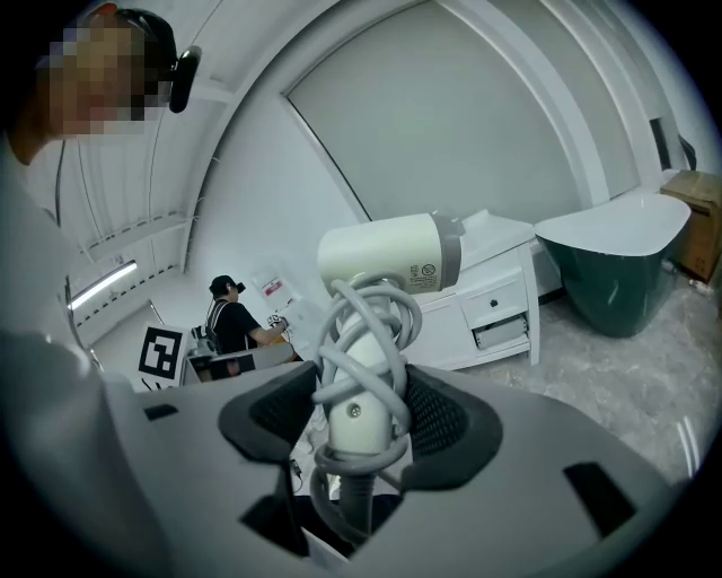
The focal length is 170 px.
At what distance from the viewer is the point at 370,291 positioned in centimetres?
9.6

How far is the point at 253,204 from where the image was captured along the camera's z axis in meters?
1.405

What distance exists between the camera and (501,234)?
57.4cm

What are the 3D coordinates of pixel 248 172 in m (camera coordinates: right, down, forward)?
(-1.060, -1.069, 1.259)

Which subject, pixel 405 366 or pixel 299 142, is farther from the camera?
pixel 299 142

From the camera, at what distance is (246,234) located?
5.256ft

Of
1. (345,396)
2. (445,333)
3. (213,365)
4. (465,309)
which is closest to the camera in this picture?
(345,396)

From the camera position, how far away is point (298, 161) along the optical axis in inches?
42.84

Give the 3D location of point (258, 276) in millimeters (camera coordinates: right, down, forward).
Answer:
(-981, -90, 1492)

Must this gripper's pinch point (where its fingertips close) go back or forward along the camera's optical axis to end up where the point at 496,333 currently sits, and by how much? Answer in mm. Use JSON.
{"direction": "forward", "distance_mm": 604}

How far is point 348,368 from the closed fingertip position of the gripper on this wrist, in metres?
0.036

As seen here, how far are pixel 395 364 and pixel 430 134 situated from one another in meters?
1.377

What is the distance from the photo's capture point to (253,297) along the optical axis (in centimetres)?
202.1

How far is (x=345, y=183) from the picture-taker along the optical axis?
1.209 metres

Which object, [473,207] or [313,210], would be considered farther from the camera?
[313,210]

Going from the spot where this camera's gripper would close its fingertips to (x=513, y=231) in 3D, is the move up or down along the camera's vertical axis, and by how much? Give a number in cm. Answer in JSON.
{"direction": "up", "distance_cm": 25.7}

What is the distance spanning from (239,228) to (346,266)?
210.0 centimetres

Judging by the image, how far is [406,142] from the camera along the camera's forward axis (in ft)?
3.083

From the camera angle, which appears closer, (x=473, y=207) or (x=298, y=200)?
(x=473, y=207)

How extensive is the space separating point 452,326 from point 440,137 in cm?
118.5

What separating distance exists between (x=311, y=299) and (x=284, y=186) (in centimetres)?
107.0

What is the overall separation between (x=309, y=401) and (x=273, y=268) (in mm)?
1776

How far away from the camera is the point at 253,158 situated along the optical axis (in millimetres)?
1185

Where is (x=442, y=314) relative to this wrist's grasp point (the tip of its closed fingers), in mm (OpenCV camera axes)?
(382, 80, 625)

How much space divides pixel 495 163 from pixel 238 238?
8.109 ft

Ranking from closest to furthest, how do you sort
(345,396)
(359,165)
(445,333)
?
(345,396) < (445,333) < (359,165)

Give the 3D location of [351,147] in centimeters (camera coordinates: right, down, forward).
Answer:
(-7.2, -102.9, 106.4)
